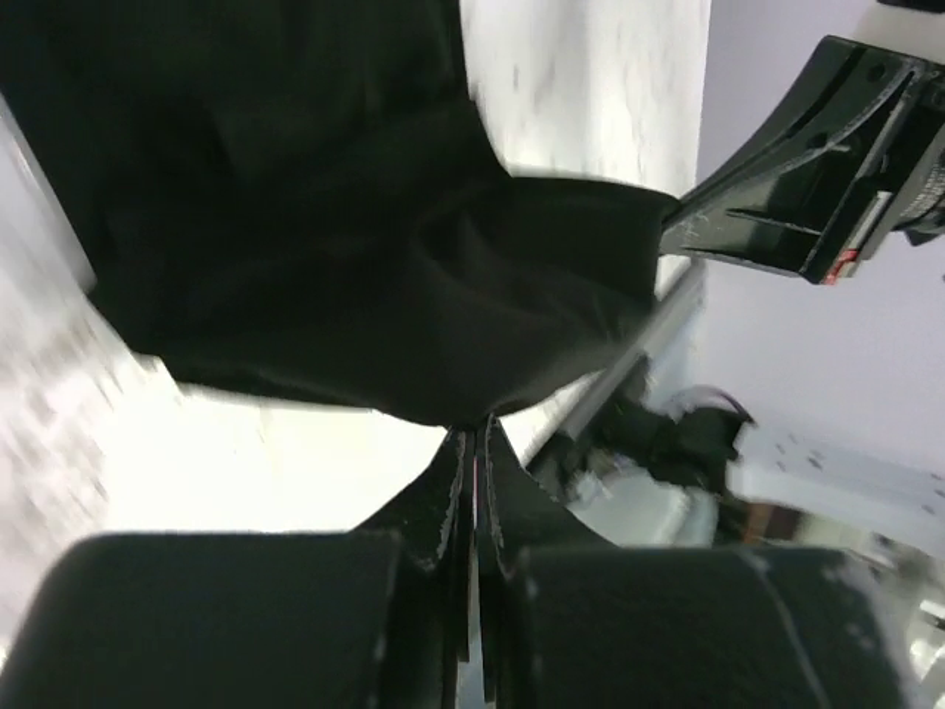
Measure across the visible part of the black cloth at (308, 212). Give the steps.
True size: about 23.7 cm
Opposite edges: (67, 212), (666, 212)
Size in pixels = 666 - 67 = 599 px
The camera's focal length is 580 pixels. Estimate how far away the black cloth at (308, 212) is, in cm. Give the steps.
Depth = focal length * true size / size in pixels = 580 * 23.7 / 599 = 22.9 cm
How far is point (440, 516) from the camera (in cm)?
8.5
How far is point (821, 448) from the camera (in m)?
0.53
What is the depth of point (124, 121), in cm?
19.2
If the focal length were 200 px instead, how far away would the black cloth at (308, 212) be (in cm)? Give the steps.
Depth = focal length * true size / size in pixels = 200 * 23.7 / 599 = 7.9 cm
